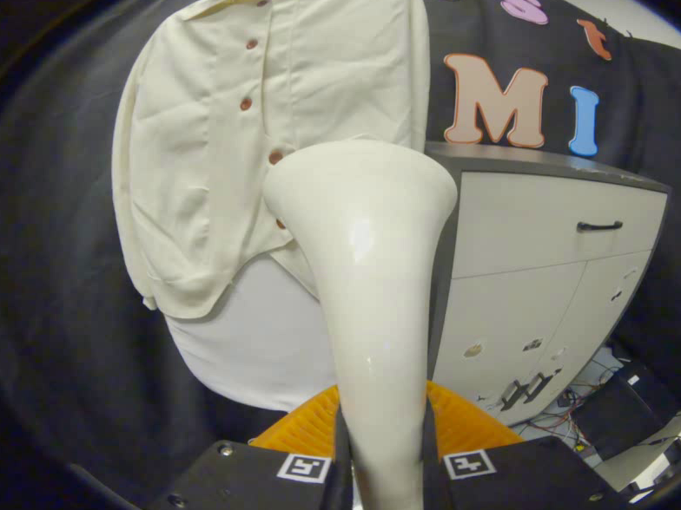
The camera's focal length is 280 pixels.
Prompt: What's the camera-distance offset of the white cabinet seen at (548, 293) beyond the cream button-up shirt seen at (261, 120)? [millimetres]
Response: 88 millimeters

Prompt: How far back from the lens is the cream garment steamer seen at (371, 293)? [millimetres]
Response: 104 millimeters

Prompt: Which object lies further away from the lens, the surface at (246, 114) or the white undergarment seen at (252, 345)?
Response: The white undergarment seen at (252, 345)

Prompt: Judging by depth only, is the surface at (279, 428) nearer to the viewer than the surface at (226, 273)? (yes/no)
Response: Yes

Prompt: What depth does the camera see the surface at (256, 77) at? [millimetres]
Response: 242 millimeters

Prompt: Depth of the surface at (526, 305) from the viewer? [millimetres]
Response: 358 millimeters

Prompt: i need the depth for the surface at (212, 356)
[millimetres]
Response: 356 millimeters

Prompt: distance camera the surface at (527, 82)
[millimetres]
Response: 524 millimeters

